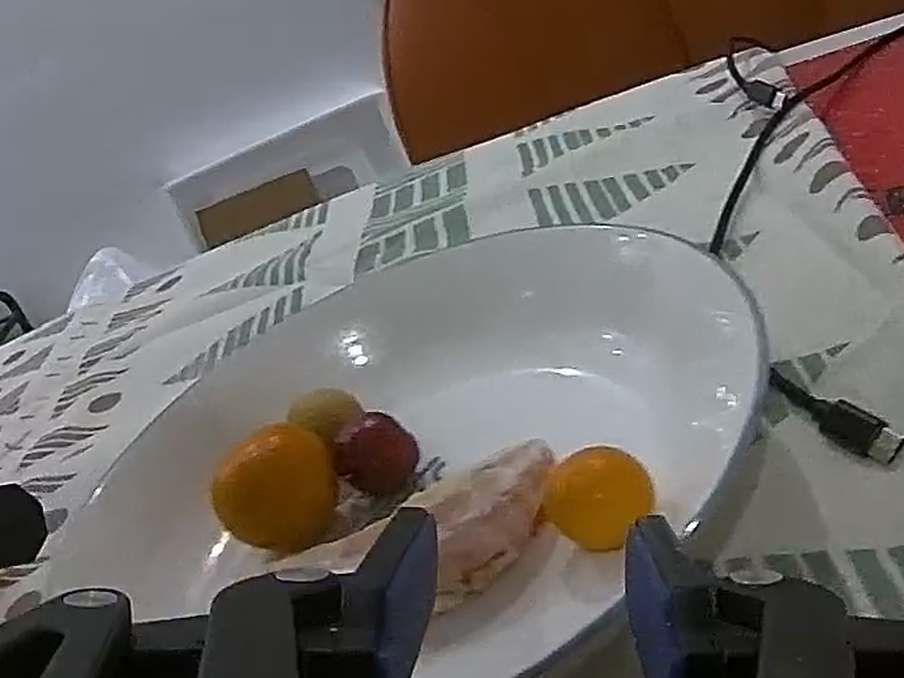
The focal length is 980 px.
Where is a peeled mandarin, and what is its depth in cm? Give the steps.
Location: (599, 498)
Endpoints: (563, 534), (631, 456)
Size in pixels = sqrt((631 - 563)^2 + (534 - 456)^2) = 103 px
True size: about 2.4 cm
Distance from the camera = focal length * true size / size in pixels = 980 * 2.4 / 103 = 22.8 cm
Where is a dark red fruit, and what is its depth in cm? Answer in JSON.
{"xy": [376, 451], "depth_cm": 27.0}
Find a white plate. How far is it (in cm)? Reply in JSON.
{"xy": [630, 301], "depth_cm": 27.6}
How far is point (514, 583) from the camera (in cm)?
22.8
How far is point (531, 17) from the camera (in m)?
0.74
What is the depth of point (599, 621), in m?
0.16
